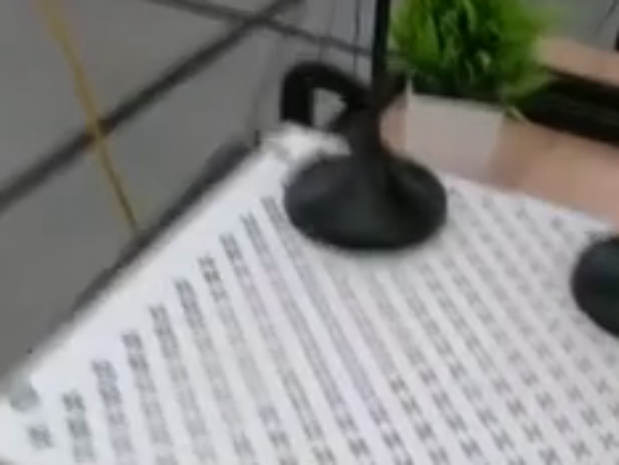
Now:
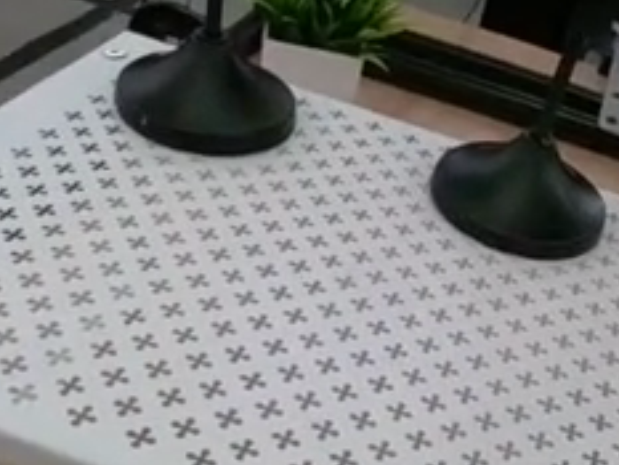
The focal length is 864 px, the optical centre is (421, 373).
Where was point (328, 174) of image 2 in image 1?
[480, 269]
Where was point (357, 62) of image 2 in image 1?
[498, 116]
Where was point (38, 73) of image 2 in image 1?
[188, 94]
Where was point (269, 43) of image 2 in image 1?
[414, 100]
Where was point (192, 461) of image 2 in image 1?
out of view
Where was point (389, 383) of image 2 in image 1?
out of view
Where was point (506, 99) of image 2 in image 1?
out of view
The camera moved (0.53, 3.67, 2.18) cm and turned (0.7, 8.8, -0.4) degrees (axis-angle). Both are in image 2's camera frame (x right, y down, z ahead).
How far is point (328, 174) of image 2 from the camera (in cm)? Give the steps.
Same point in image 1: (480, 269)
Lens distortion: small
With the camera's turn undone = (480, 269) rotated by (-0.7, -8.8, 0.4) degrees = (348, 280)
Shift in y = 280 - 174 = 106 px
Pixels from centre = 280 - 373 = -93 px
Depth = (focal length × move down - pixels from centre × move ahead) / shift = (864 × 3.67 - (-93) × 2.18) / 106 = (3170.88 - (-202.74)) / 106 = 3373.62 / 106 = 31.8 cm
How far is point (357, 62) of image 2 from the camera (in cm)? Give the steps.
Same point in image 1: (498, 116)
Lens distortion: small
With the camera's turn undone = (498, 116) rotated by (-0.7, -8.8, 0.4) degrees = (367, 128)
Shift in y = 128 - 62 = 66 px
Pixels from centre = 128 - 373 = -245 px
Depth = (focal length × move down - pixels from centre × move ahead) / shift = (864 × 3.67 - (-245) × 2.18) / 66 = (3170.88 - (-534.1)) / 66 = 3704.98 / 66 = 56.1 cm
